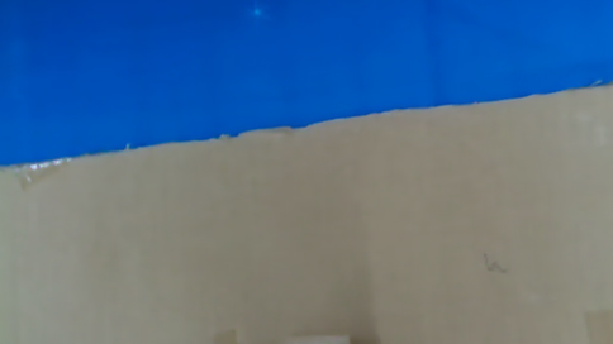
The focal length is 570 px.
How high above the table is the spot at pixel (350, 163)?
0.0 inches
